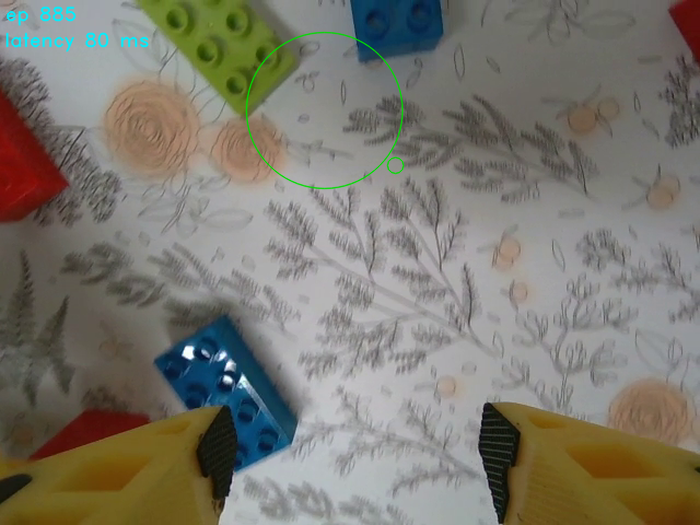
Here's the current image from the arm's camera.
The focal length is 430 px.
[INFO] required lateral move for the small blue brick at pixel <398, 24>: right
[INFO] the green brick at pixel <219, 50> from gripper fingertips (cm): 14.5
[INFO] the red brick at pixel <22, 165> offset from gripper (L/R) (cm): left by 13.0
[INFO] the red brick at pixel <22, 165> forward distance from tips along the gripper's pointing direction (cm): 9.8
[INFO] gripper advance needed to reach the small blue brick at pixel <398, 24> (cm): 10.5
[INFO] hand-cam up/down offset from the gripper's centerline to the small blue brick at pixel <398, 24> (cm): up by 8.5
